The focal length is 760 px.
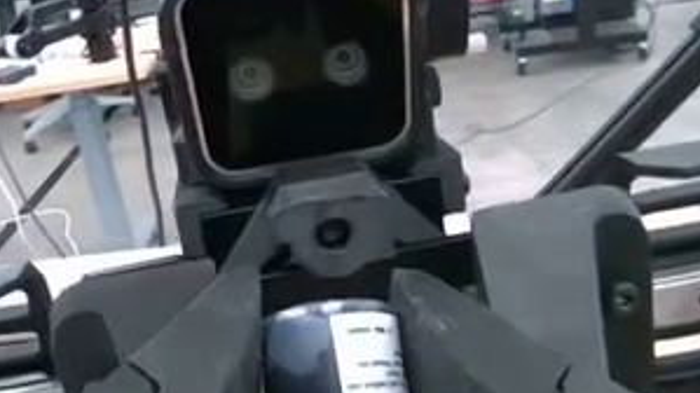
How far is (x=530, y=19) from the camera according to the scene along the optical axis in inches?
157.96

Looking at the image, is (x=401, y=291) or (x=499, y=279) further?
(x=499, y=279)

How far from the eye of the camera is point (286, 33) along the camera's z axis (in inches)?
5.80

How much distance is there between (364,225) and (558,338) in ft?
0.132

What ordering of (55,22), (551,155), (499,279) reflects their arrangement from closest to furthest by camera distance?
(499,279) → (55,22) → (551,155)

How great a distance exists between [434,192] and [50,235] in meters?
2.831

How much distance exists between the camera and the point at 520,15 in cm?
404.5

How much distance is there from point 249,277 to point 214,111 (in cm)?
6.1

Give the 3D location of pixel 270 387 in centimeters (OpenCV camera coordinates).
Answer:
(-1.1, 2.5, 9.8)

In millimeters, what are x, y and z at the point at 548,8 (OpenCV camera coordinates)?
(1005, -970, 4012)

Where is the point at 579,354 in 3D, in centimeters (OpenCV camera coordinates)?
(3.6, 2.5, 12.6)

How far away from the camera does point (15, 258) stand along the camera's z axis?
262.9cm

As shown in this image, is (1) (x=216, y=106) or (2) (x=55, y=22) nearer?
(1) (x=216, y=106)

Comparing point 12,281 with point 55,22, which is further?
point 55,22

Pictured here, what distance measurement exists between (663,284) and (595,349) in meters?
0.038

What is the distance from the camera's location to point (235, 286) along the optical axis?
0.099 m

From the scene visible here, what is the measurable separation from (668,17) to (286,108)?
14.235ft

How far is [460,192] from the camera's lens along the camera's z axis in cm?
16.3

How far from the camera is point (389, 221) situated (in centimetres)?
14.8

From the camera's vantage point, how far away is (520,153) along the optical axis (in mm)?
3021

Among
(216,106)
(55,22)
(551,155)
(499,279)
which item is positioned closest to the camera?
(499,279)

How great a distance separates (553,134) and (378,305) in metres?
3.134

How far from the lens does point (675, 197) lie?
160mm
